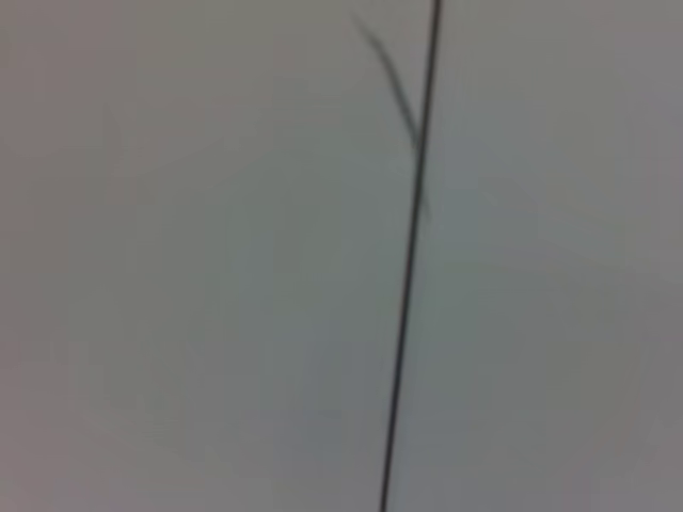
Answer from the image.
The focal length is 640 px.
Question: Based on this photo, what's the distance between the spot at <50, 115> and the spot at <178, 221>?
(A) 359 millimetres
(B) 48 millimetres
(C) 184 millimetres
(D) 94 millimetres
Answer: (D) 94 millimetres

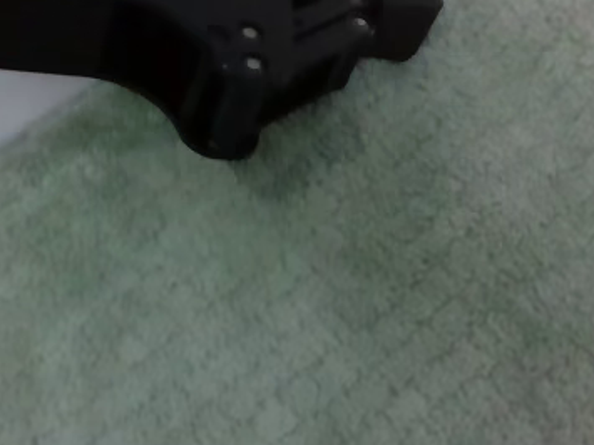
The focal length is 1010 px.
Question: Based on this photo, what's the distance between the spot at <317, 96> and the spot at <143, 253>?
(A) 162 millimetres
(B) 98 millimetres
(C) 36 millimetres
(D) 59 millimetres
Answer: (D) 59 millimetres

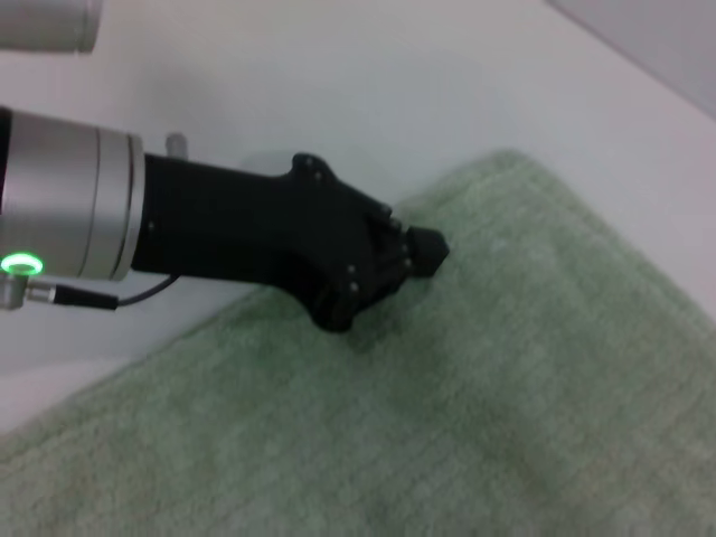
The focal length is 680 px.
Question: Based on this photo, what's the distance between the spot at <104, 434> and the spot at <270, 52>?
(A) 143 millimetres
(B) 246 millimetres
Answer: (B) 246 millimetres

